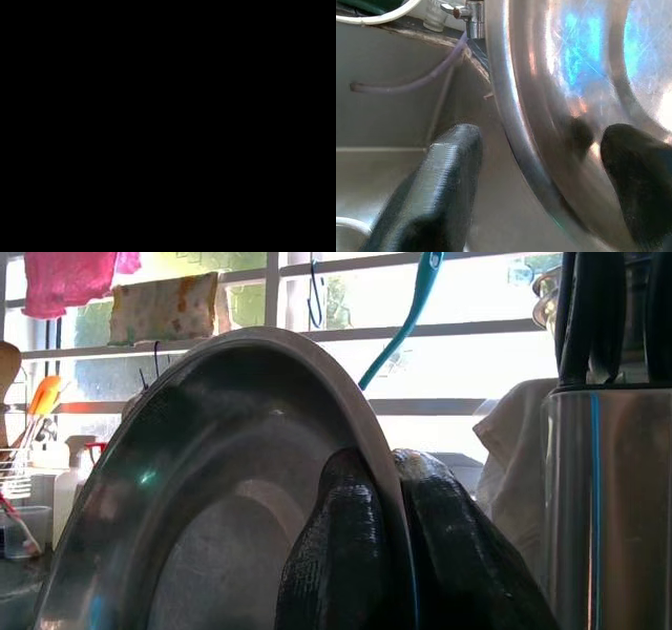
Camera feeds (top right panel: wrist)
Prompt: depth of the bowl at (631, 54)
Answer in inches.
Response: 4.3

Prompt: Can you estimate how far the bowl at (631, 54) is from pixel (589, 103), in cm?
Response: 2.8

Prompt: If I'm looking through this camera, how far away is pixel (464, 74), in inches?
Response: 17.2

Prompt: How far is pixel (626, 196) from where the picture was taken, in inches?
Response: 3.1

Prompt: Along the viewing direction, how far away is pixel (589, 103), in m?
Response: 0.109

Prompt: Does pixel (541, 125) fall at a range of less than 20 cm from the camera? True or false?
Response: True

